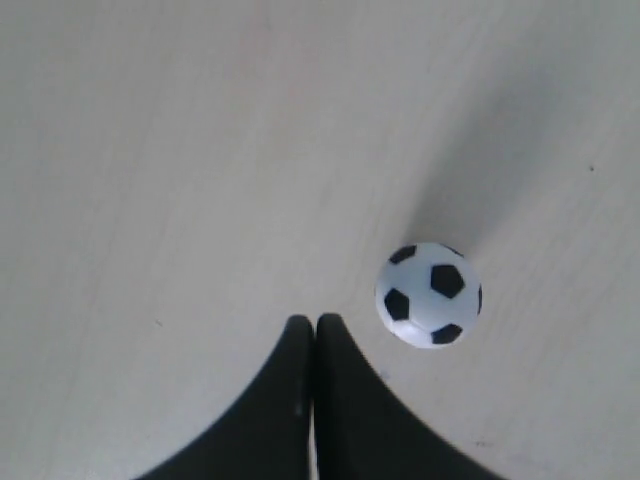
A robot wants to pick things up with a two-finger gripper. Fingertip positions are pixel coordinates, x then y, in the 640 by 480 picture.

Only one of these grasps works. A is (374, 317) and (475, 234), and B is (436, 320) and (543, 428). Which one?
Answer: A

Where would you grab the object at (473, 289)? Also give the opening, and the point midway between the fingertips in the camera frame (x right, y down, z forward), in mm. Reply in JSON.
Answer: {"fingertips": [[347, 299], [498, 252]], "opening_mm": 56, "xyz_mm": [37, 20, 177]}

